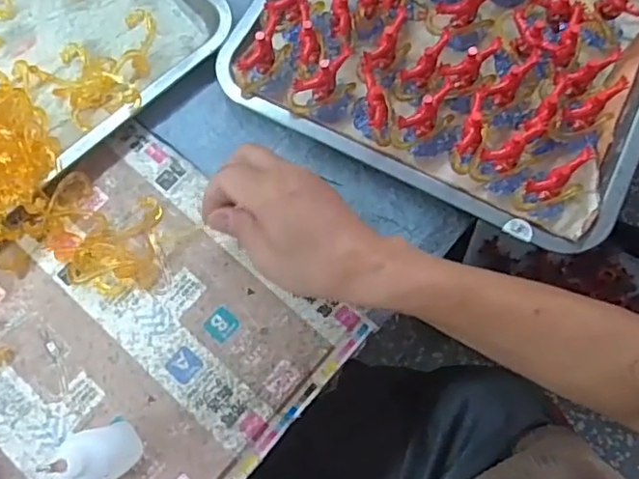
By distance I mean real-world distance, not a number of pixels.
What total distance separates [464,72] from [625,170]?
5.19 inches

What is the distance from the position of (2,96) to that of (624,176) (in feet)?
1.495

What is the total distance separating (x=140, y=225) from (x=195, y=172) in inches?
2.19

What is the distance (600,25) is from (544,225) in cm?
16.7

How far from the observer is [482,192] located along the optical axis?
43.0 centimetres

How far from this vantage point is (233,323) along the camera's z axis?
40.9 cm

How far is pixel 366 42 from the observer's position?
0.458 meters

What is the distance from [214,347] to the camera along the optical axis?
405 mm

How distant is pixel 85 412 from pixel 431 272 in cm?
24.2

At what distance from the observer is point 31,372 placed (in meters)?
0.398

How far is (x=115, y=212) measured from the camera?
0.429m

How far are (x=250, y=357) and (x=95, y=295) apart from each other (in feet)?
0.384

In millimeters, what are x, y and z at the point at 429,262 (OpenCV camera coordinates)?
(66, 13, 360)

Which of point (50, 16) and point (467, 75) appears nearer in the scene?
point (467, 75)

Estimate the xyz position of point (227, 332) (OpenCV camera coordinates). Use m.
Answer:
(-0.063, 0.063, 0.407)

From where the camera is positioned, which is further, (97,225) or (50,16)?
(50,16)

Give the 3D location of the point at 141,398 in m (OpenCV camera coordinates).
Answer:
(-0.118, 0.104, 0.395)

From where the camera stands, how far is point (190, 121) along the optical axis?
451 millimetres

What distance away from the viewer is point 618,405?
0.366 m

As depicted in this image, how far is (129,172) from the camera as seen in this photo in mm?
438
